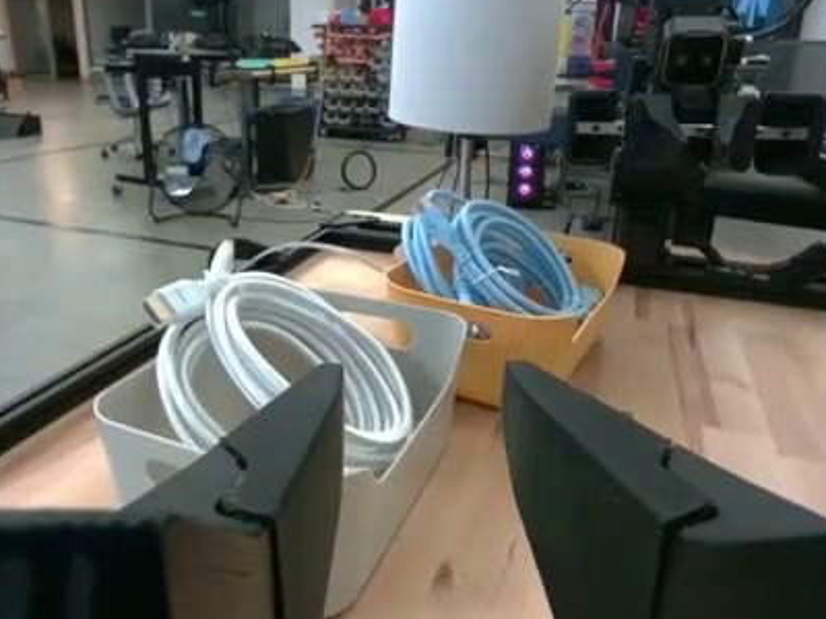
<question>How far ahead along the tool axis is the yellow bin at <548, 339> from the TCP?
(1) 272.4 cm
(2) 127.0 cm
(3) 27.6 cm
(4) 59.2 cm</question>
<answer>(3) 27.6 cm</answer>
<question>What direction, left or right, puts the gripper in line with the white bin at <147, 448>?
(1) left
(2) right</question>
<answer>(1) left</answer>
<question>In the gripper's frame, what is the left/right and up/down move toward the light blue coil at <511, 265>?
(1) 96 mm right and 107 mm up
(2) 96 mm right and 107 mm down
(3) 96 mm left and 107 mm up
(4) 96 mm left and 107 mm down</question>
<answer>(2) 96 mm right and 107 mm down</answer>
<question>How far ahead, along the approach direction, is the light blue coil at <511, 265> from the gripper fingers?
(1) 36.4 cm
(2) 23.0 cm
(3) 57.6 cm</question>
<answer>(1) 36.4 cm</answer>
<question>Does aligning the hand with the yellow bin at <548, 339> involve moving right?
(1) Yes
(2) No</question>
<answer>(1) Yes</answer>
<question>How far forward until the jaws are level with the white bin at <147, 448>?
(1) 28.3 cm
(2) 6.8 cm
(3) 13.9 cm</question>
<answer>(3) 13.9 cm</answer>
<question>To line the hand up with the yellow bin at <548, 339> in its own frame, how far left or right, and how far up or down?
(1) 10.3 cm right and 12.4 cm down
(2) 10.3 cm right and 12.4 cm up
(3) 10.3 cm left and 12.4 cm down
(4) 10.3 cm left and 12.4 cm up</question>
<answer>(1) 10.3 cm right and 12.4 cm down</answer>
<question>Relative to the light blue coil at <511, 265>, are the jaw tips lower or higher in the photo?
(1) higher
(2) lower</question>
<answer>(2) lower</answer>
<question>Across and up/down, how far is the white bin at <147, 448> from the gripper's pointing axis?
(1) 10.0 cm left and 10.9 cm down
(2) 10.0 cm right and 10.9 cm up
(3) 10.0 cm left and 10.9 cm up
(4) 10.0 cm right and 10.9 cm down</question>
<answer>(1) 10.0 cm left and 10.9 cm down</answer>
